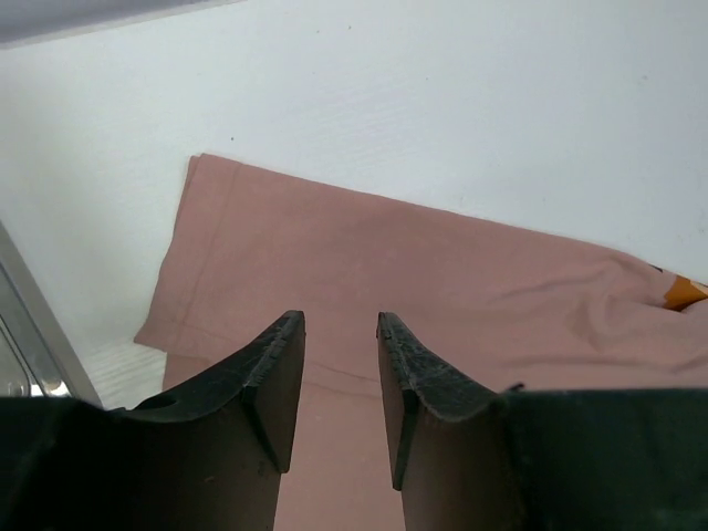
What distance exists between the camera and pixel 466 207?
31.6 centimetres

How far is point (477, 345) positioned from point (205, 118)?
0.796 ft

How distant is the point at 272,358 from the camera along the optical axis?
9.8cm

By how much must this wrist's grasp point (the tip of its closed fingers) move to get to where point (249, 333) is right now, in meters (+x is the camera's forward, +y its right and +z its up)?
(0.136, -0.065, -0.025)

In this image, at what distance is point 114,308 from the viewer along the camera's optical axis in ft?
0.904

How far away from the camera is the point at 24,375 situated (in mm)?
264

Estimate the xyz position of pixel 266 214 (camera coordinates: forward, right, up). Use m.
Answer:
(0.292, -0.061, 0.039)

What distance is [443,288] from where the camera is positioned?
0.304 m

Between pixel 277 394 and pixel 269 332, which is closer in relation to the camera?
pixel 277 394

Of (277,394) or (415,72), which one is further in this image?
(415,72)

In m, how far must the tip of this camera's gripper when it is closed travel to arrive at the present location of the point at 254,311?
0.151

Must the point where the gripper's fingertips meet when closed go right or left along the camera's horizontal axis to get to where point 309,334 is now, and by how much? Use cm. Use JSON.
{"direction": "left", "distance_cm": 2.6}

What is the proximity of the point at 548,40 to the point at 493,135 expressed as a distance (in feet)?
0.294

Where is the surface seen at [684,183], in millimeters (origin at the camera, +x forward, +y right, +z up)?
(348, 266, 72)

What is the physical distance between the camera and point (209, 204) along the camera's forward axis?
28.7 cm

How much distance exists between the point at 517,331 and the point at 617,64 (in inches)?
9.03

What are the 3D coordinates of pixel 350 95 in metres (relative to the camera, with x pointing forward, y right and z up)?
(0.303, -0.005, 0.124)

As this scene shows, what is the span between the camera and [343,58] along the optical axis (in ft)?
0.990

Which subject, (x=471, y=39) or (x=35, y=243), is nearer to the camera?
(x=35, y=243)

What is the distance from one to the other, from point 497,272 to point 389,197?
0.094m

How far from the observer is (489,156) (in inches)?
12.60

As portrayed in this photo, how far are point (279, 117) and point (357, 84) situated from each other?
0.060 meters

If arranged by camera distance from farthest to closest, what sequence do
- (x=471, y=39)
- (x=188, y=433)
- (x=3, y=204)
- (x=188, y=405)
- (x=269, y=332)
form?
1. (x=471, y=39)
2. (x=3, y=204)
3. (x=269, y=332)
4. (x=188, y=405)
5. (x=188, y=433)

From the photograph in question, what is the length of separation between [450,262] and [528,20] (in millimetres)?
198

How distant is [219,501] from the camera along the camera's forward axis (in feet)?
0.214

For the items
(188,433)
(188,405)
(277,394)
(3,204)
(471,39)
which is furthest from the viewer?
(471,39)

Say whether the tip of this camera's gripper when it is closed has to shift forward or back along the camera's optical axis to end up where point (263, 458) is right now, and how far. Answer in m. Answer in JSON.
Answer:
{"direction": "back", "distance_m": 0.065}
